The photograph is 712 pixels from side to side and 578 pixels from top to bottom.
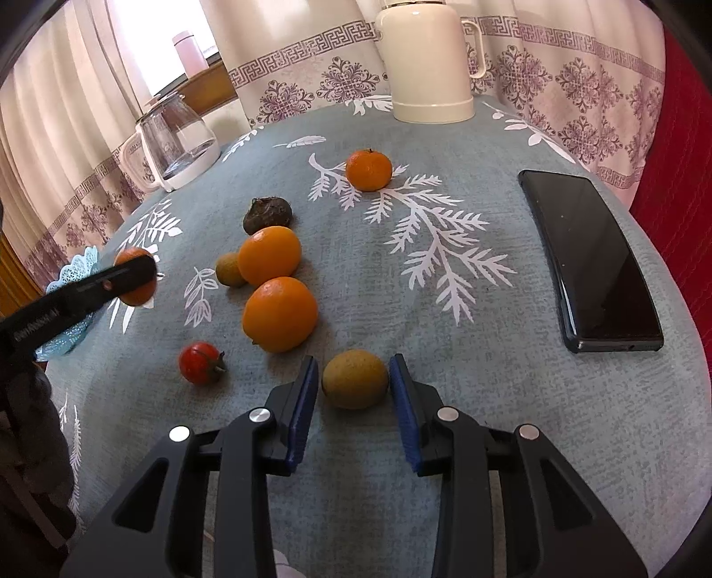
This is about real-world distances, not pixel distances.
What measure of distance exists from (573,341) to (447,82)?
1.120 feet

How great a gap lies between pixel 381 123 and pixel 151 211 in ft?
1.426

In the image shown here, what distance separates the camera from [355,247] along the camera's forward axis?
18.2 centimetres

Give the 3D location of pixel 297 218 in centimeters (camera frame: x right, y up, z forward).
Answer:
(-4.8, 6.5, 22.7)

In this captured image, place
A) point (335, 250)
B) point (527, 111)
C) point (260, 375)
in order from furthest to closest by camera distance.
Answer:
1. point (527, 111)
2. point (335, 250)
3. point (260, 375)

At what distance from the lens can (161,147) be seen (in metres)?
0.391

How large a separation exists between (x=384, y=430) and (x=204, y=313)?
154 mm

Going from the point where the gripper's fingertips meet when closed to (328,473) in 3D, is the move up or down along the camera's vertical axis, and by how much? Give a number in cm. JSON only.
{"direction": "down", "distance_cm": 4.0}

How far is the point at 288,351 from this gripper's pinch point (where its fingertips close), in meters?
0.041

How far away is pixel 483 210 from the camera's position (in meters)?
0.177

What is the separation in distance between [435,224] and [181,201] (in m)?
0.394

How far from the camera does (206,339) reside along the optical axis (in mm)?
168

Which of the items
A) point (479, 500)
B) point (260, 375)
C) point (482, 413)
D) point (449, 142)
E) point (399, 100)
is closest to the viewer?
point (479, 500)

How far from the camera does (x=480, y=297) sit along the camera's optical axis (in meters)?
0.135

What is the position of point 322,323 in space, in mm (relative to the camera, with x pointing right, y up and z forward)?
(-17, -17, 151)

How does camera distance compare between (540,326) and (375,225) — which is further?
(375,225)

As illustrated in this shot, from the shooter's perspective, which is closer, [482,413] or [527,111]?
[482,413]

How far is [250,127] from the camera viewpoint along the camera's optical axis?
20.92 inches

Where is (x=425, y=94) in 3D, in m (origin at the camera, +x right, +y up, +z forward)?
(0.095, 0.262, 0.283)

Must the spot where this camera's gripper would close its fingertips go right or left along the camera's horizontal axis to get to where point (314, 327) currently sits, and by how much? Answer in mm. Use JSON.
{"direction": "left", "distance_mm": 23}

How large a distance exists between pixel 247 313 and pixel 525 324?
5.62 inches

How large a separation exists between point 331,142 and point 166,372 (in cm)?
32.1

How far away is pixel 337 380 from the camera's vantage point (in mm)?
108

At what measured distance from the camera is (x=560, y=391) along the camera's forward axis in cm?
9.2

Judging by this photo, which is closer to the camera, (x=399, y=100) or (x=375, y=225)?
(x=375, y=225)

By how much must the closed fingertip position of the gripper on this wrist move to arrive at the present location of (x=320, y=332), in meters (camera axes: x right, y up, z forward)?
(-0.019, 0.015, 0.019)

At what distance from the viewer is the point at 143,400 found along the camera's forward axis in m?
0.141
